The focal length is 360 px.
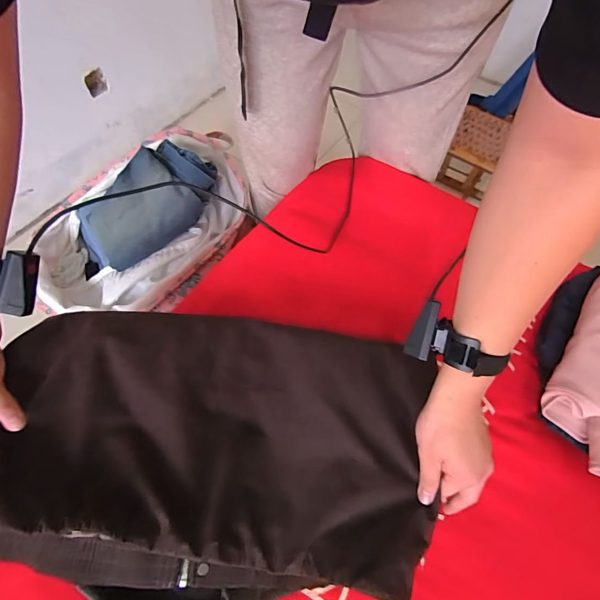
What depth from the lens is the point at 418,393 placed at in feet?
1.542

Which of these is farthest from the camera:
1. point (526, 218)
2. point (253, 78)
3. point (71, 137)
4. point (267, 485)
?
point (71, 137)

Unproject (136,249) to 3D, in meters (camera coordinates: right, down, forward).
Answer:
(-0.346, -0.104, 0.756)

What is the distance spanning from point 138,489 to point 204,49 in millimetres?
1830

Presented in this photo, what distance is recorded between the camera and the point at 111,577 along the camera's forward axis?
1.256 ft

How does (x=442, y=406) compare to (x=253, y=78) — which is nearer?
(x=442, y=406)

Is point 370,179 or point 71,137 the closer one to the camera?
point 370,179

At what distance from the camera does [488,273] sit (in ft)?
1.097

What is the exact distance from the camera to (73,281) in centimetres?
84.4

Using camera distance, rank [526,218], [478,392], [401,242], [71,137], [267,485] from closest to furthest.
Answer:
[526,218], [478,392], [267,485], [401,242], [71,137]

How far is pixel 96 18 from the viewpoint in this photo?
1216mm

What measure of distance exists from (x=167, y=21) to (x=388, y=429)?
1.730 meters

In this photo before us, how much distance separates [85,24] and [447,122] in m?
1.245

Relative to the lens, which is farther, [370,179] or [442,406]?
[370,179]

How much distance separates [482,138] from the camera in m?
1.147

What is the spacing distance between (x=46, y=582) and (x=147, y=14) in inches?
67.43

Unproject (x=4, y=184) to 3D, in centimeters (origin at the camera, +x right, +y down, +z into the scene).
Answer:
(-29.6, -11.5, 36.0)

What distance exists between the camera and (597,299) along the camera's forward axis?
539 millimetres

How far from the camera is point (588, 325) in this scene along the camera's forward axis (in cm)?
51.3

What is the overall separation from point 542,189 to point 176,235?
0.663 m

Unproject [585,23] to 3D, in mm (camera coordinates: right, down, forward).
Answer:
(155, -149, 198)

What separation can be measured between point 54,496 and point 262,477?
22.4 cm

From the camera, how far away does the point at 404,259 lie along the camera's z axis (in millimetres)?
672
